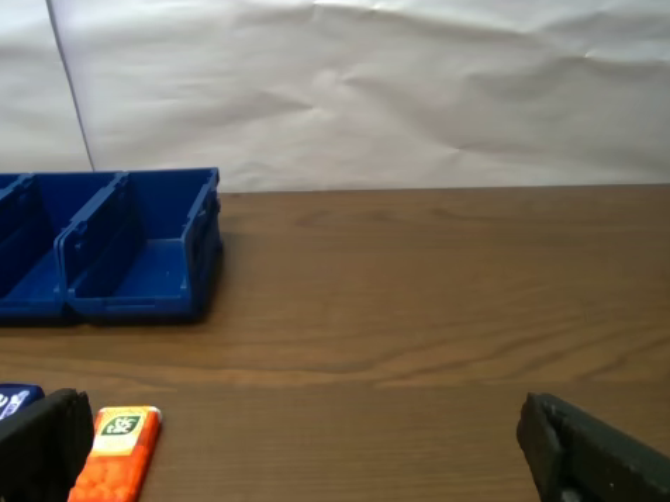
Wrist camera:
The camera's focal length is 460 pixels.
Suppose the orange candy @ (110, 480) and the blue pack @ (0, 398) trade spots. Would the orange candy @ (110, 480) then be the one farther right in the image? -> no
Does a push to the right in the image carry the blue pack away from or toward the orange candy @ (110, 480)? -> toward
